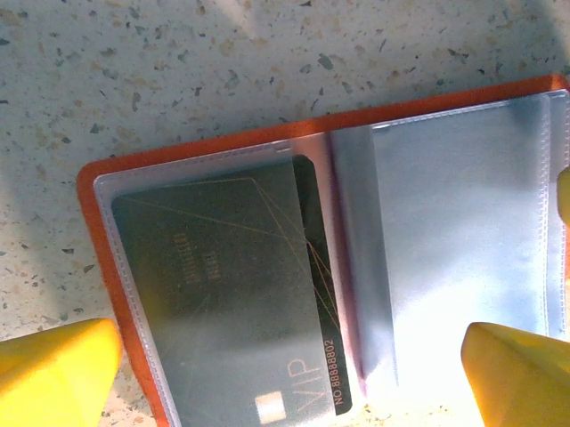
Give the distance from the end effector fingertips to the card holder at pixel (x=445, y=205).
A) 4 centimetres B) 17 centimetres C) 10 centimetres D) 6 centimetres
D
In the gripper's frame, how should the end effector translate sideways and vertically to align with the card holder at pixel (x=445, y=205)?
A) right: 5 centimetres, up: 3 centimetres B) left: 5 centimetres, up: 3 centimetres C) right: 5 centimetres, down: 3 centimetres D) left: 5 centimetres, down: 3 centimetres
A
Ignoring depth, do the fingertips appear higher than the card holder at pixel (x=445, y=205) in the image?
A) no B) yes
A
